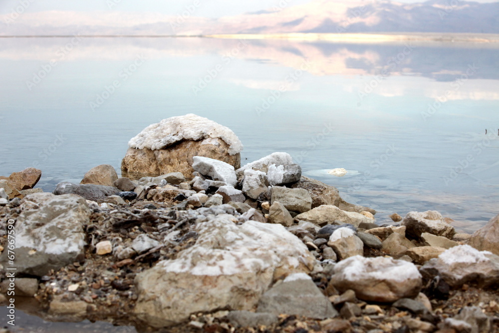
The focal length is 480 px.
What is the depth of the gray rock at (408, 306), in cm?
367.2
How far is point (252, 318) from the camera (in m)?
3.566
